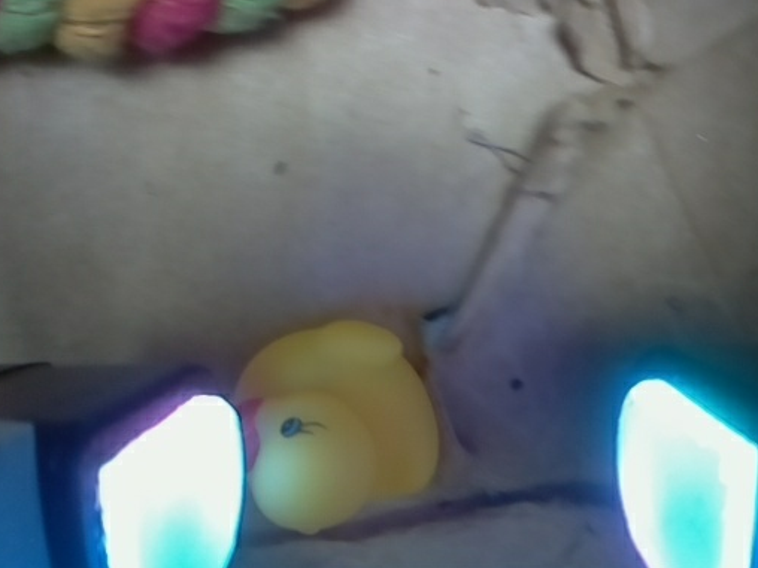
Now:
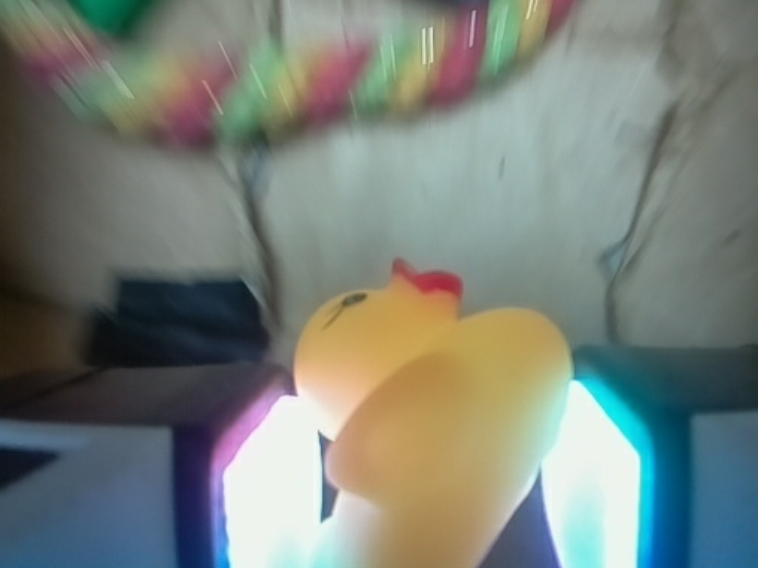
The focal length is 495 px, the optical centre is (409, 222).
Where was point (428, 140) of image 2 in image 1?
[156, 103]
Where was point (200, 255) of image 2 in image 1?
out of view
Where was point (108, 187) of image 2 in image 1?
out of view
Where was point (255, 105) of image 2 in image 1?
out of view
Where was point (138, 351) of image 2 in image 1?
out of view
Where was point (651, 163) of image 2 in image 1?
[515, 189]
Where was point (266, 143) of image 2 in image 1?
out of view
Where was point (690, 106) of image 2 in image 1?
[589, 108]
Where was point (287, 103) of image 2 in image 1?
out of view
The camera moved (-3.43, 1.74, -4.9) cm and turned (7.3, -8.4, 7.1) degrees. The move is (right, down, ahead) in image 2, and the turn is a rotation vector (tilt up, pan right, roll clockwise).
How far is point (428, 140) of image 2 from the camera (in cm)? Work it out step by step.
Match in image 1: (156, 103)
Lens distortion: small
Without the rotation = (156, 103) rotated by (-7.3, 8.4, -7.1) degrees = (237, 198)
Parallax in x = 237 - 428 = -191 px
Pixels from centre = 237 - 409 = -172 px
Depth = (focal length * move right - pixels from centre * move ahead) / parallax = (495 * (-3.43) - (-172) * (-4.9)) / (-191) = (-1697.85 - 842.8) / (-191) = -2540.65 / (-191) = 13.3 cm
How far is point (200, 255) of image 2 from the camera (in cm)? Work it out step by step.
Match in image 1: out of view, so can't triangulate
Estimated depth ≈ 13.4 cm
